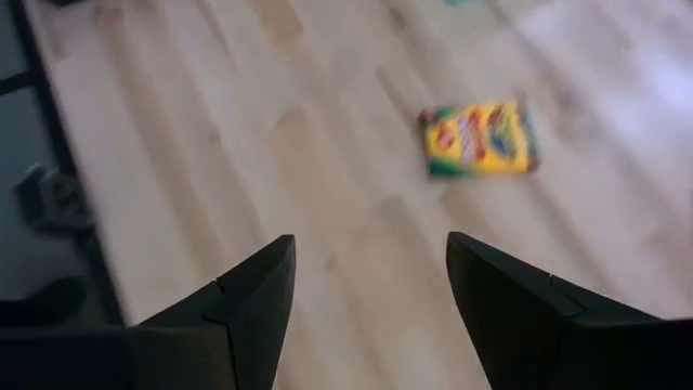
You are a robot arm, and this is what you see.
**Distance of the yellow-orange crayon box from the lens (m)? Round it. Digits only.**
0.35

**Roughly how long would you say the yellow-orange crayon box is (m)? Round it. Digits only.**
0.11

